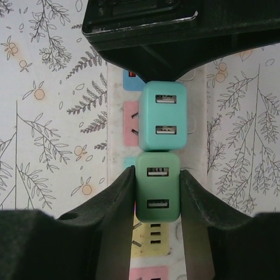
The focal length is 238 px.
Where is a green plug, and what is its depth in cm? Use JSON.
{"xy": [158, 188], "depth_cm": 13.4}
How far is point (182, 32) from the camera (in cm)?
9.1
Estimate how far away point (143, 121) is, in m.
0.137
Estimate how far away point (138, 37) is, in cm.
9.6
